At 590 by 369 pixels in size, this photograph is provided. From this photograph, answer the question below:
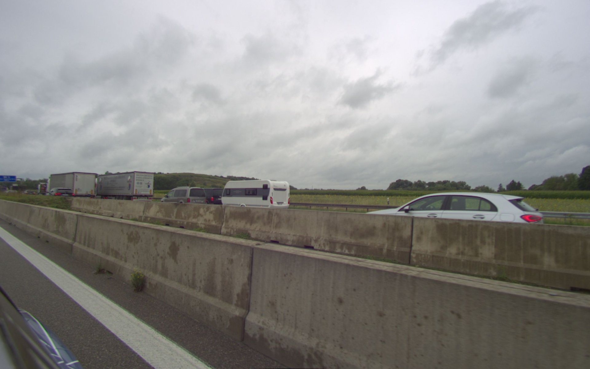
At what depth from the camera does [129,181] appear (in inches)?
1542

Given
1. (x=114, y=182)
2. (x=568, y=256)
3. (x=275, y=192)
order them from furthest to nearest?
(x=114, y=182), (x=275, y=192), (x=568, y=256)

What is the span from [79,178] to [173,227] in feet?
120

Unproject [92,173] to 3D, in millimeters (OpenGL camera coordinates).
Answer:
(-26479, 1294, -41059)

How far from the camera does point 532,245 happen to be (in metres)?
4.64

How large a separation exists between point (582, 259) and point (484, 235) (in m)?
1.18

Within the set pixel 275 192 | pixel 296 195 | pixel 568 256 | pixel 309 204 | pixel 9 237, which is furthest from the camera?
pixel 309 204

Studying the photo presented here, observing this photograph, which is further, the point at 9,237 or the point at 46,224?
the point at 9,237

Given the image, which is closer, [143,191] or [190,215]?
[190,215]

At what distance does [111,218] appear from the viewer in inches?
638

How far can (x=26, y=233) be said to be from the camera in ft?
34.2

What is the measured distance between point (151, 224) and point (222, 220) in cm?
465

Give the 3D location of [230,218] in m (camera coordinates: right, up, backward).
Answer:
(-1.85, -1.05, -9.54)

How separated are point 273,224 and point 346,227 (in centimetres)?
223

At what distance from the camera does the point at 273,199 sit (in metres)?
23.8

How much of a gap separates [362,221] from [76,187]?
144 ft

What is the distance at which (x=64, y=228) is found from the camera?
293 inches

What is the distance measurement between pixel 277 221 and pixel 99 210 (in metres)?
14.4

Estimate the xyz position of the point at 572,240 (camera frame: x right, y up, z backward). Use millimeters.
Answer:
(4033, -786, -4392)

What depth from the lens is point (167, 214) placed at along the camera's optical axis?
12.3 meters

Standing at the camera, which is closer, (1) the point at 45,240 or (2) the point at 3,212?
(1) the point at 45,240

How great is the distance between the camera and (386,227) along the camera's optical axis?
624cm

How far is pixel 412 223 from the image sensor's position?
19.3 feet
